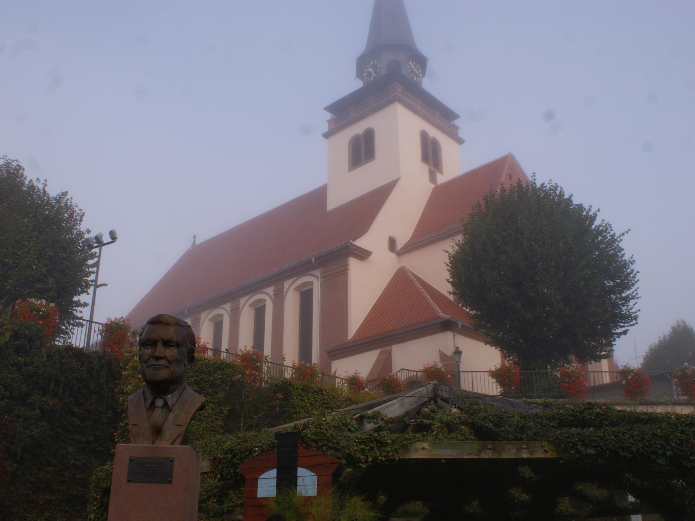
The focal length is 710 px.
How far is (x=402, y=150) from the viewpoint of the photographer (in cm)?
3178

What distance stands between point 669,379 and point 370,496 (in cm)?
1387

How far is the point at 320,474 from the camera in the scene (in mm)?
9732

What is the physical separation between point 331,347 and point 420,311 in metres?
4.00

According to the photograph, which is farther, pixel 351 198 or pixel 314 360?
pixel 351 198

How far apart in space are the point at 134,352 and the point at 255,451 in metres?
6.48

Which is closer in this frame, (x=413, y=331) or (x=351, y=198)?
(x=413, y=331)

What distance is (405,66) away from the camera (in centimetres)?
3677

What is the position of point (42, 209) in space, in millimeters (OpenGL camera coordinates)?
(-9490, 1601, -22026)

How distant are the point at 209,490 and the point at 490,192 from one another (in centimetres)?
1610

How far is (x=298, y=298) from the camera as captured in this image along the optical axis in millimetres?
29705

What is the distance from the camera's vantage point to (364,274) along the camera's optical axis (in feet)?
90.6

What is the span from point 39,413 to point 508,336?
1314cm

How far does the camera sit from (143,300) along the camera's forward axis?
40292mm

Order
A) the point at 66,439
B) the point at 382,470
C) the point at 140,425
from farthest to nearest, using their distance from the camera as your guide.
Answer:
the point at 66,439, the point at 382,470, the point at 140,425

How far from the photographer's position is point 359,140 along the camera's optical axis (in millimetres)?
34161

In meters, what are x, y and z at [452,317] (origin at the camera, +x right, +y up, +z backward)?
(3.51, -1.89, -23.71)

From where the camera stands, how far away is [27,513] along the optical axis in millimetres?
14072

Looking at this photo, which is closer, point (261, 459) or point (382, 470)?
point (261, 459)

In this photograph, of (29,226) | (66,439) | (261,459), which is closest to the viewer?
(261,459)

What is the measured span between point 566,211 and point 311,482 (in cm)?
1539

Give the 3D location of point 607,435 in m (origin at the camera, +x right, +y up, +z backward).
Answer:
(3.85, -2.58, -10.53)

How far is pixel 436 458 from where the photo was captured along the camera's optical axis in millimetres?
10463
